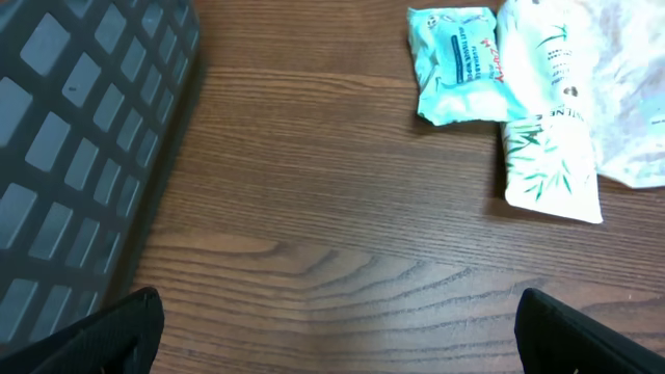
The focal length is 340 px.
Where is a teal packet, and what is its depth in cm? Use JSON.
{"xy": [464, 92], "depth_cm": 25.1}
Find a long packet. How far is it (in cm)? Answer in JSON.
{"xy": [551, 160], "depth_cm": 22.4}
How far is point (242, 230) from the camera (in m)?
0.256
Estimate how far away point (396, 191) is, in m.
0.257
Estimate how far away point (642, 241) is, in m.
0.225
